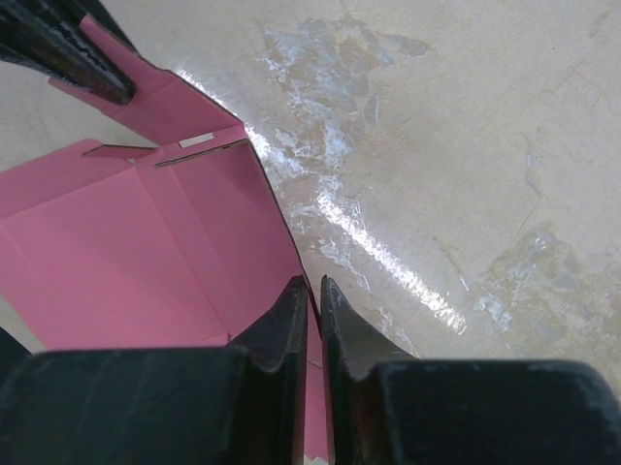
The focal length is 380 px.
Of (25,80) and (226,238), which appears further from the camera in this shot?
(25,80)

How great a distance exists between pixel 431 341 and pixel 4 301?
0.939ft

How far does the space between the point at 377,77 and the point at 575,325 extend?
223mm

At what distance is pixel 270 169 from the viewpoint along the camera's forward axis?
0.856 ft

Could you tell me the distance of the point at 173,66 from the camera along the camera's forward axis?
260mm

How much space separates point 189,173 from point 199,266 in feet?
0.189

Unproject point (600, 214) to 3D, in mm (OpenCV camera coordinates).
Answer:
(201, -17, 269)

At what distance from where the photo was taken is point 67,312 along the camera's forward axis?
0.821 feet

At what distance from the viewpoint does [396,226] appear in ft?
0.862

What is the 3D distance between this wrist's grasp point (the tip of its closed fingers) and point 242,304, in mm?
100

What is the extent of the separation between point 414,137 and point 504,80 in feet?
0.256

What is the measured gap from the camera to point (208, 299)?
24.2 centimetres

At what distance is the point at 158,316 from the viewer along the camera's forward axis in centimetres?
25.0

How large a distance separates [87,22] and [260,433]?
0.377 feet

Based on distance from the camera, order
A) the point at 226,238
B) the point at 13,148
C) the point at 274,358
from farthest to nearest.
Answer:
the point at 13,148, the point at 226,238, the point at 274,358

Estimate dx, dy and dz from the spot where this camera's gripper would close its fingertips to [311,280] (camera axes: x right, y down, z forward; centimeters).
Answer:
(-0.3, 1.1, 10.9)

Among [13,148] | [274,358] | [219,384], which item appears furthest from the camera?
[13,148]

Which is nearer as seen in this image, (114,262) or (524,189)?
(114,262)

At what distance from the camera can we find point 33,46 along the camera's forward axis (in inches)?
4.19

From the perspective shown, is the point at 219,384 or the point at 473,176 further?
the point at 473,176

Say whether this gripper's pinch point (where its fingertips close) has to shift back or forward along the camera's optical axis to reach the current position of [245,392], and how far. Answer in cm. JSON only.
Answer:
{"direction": "back", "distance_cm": 10.9}

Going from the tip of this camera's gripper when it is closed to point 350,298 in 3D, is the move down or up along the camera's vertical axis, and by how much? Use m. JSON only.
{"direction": "down", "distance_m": 0.023}

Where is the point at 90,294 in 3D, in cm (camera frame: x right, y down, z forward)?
(-14.9, 3.7, 24.7)

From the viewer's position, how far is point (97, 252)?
0.785ft

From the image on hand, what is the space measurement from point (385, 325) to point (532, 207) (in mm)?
133

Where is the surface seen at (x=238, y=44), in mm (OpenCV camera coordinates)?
(-55, -135, 263)

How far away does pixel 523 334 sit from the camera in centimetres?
26.4
